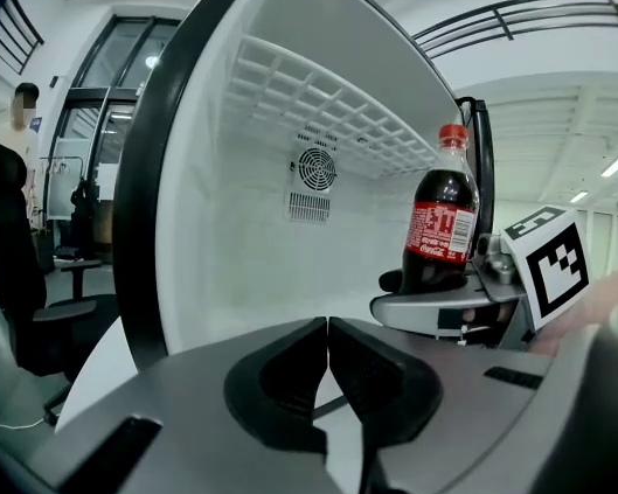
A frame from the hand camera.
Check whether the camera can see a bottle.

Yes.

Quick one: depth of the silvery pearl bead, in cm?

Not in this picture.

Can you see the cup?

No.

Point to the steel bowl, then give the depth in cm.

Steel bowl not visible.

